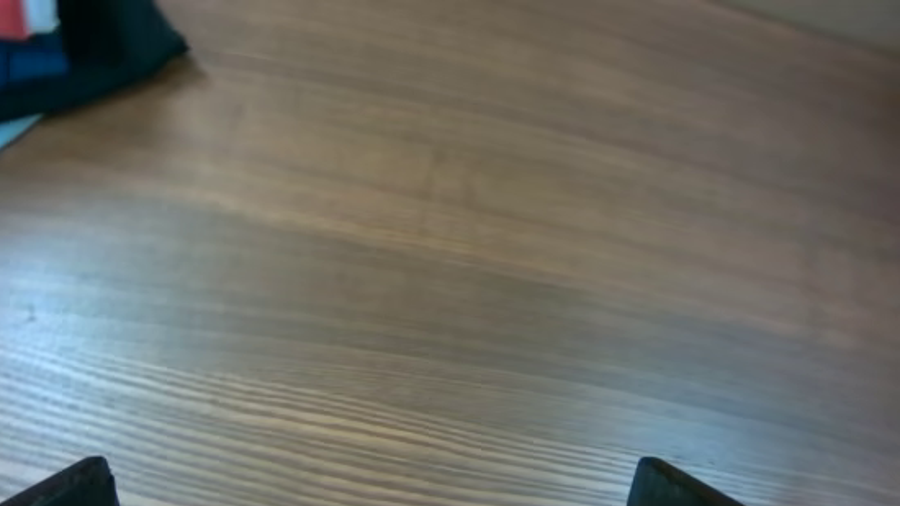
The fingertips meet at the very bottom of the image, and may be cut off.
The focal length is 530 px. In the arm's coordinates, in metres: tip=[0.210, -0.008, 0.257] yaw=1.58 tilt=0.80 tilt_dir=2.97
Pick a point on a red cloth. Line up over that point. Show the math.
Red cloth: at (7, 25)
Going straight down, the gripper lands at: (297, 479)
Gap right in the image ≈ -0.181 m
Gap up in the image ≈ 0.241 m
Image right, in the arm's axes = (cos(yaw), sin(yaw)) = (cos(1.58), sin(1.58)) = (-0.009, 1.000)
Image up, in the arm's axes = (-sin(yaw), cos(yaw)) = (-1.000, -0.009)
Move = gap right × image right + gap up × image up = -0.181 × (-0.009, 1.000) + 0.241 × (-1.000, -0.009) = (-0.239, -0.183) m
Target = tip + move = (0.210, -0.008) + (-0.239, -0.183) = (-0.029, -0.191) m
Length of the move = √((-0.239)² + (-0.183)²) = 0.301 m
Lined up to begin with (within 0.02 m)? 0.301 ≥ 0.02, so no
